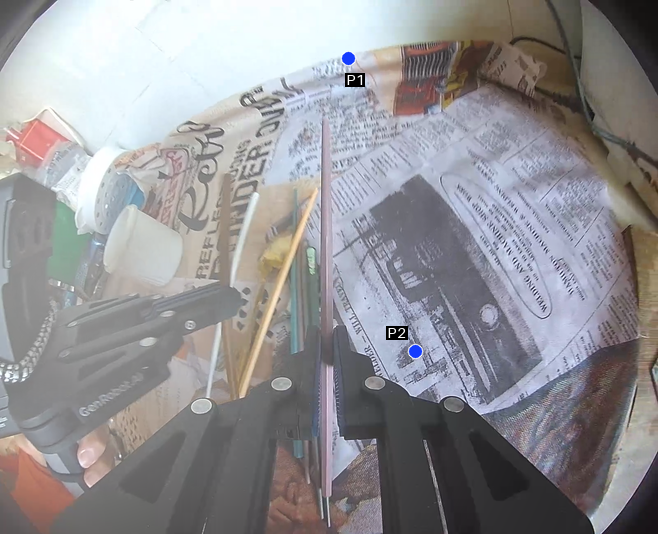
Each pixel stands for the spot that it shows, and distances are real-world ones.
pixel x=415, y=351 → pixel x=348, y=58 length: 300 millimeters.
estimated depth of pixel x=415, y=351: 152 millimeters.
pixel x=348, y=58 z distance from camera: 212 millimeters.
